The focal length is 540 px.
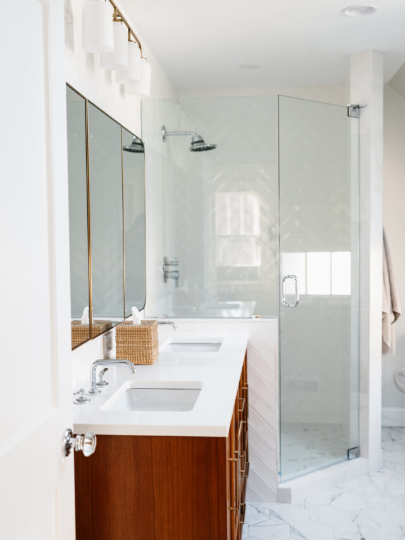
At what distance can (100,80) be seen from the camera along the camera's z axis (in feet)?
7.00

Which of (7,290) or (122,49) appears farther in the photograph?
(122,49)

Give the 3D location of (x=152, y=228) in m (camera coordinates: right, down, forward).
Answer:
(-0.27, -0.22, 2.92)

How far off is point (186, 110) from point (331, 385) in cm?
177

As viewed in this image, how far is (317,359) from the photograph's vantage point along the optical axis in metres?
3.05

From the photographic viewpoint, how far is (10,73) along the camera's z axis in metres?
0.88

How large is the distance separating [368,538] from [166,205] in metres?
1.92

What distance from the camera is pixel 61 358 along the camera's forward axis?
3.67 ft

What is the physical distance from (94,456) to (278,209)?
1.83 m

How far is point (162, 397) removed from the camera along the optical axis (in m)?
1.89

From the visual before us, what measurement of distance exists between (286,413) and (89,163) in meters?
1.76

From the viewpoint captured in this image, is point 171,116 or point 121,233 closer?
point 121,233

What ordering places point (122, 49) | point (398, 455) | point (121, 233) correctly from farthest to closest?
1. point (398, 455)
2. point (121, 233)
3. point (122, 49)

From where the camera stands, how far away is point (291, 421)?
116 inches

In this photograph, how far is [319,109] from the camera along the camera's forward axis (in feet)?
9.86

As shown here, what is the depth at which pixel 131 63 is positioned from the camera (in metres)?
2.15

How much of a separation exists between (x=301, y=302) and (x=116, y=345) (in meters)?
1.20

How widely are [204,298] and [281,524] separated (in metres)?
1.20

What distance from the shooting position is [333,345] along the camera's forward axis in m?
3.11

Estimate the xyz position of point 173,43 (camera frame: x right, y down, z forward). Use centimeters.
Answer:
(-16, -124, 295)

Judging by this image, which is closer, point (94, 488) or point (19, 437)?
point (19, 437)

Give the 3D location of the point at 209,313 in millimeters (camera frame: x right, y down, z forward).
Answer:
(41, 244, 2998)

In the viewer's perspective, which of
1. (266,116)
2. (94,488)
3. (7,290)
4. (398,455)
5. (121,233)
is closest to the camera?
(7,290)
